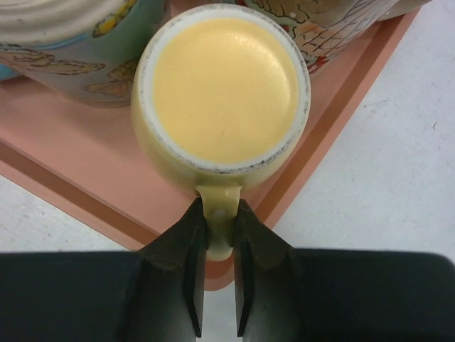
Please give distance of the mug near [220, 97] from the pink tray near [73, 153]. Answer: Roughly 5.2 in.
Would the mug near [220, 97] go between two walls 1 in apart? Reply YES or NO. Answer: NO.
